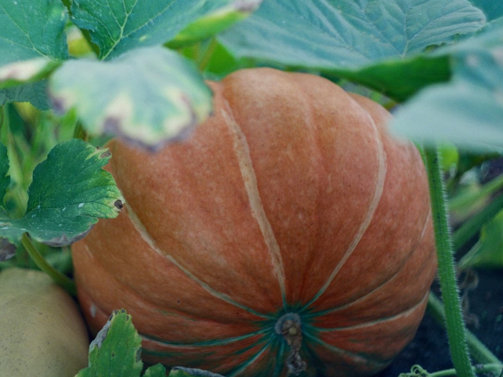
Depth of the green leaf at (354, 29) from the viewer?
0.785 m

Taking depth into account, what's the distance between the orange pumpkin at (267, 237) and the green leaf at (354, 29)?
0.192 m

